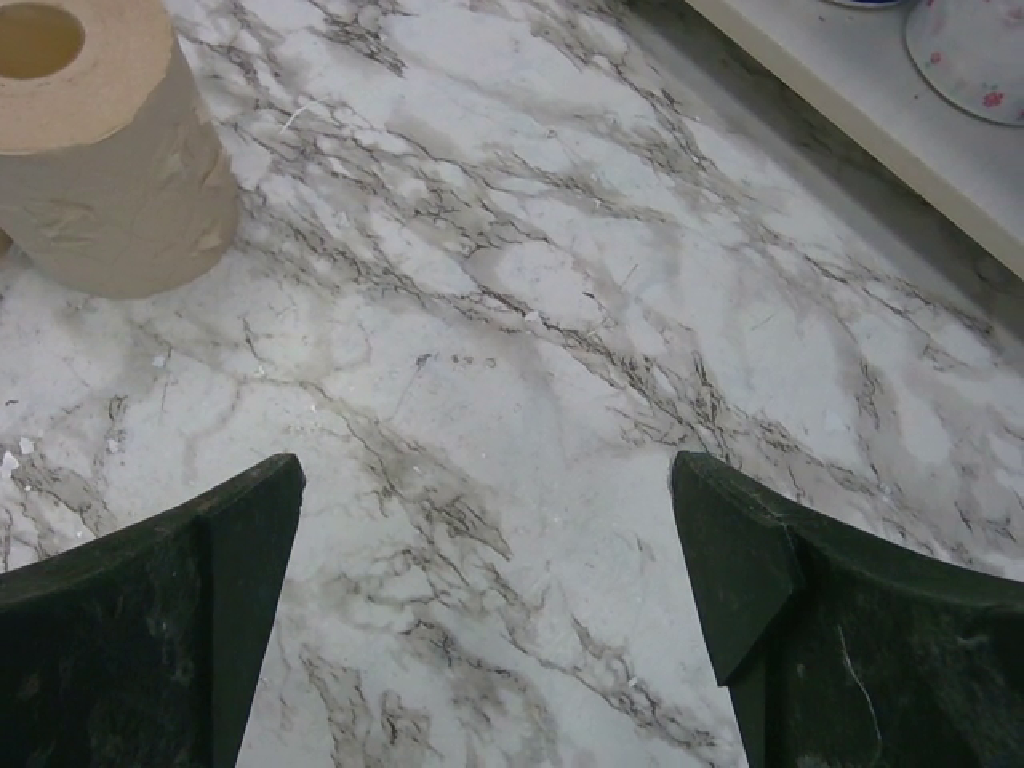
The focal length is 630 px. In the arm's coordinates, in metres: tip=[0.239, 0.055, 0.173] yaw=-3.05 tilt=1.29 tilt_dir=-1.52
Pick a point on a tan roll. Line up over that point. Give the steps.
Tan roll: pixel (119, 196)
Going straight down, the gripper lands at: (453, 561)
Error right in the image ≈ -0.147 m
Error up in the image ≈ 0.136 m
Image right, in the arm's axes = (cos(yaw), sin(yaw)) = (cos(-3.05), sin(-3.05)) = (-0.996, -0.091)
Image up, in the arm's axes = (-sin(yaw), cos(yaw)) = (0.091, -0.996)
Move = error right × image right + error up × image up = -0.147 × (-0.996, -0.091) + 0.136 × (0.091, -0.996) = (0.159, -0.122) m
Goal = tip + move = (0.239, 0.055) + (0.159, -0.122) = (0.398, -0.067) m
Distance to move = √(0.159² + (-0.122)²) = 0.200 m
Lined up before moving (within 0.02 m)? 0.200 ≥ 0.02, so no
